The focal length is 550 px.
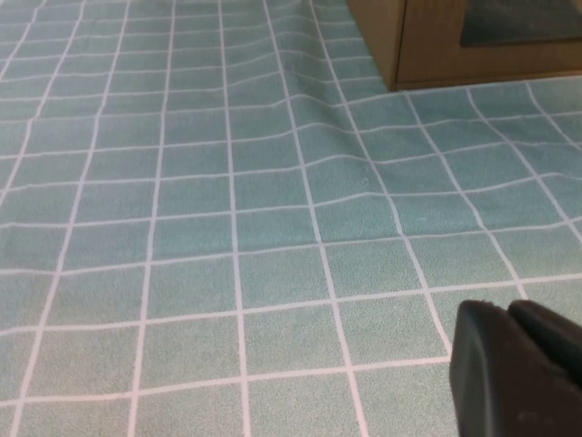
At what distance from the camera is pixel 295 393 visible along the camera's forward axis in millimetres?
240

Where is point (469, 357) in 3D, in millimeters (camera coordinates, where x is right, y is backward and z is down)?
(32, -102, 25)

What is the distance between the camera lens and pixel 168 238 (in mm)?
313

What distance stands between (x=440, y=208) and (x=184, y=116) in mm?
196

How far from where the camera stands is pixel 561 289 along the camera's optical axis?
27.6 cm

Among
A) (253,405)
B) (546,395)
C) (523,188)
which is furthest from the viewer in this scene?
(523,188)

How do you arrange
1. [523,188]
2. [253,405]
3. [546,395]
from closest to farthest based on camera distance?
[546,395] → [253,405] → [523,188]

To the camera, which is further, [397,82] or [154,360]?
[397,82]

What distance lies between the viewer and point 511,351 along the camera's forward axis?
90 millimetres

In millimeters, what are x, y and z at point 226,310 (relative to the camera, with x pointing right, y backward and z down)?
(-33, -273, 43)

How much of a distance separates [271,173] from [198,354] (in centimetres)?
13.7

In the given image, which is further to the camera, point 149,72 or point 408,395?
point 149,72

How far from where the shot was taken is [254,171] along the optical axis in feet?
1.162

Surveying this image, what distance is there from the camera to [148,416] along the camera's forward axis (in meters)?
0.235

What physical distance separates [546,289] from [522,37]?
0.218 m

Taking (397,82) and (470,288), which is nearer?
(470,288)

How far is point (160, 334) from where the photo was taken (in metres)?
0.265

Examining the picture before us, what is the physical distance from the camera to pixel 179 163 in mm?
363

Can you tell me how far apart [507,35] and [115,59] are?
0.316 m

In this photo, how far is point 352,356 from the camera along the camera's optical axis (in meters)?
0.252

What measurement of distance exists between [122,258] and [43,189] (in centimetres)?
8.7

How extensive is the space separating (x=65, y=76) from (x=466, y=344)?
434 millimetres

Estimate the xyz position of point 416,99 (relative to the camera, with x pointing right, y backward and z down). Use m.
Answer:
(0.092, -0.413, -0.092)
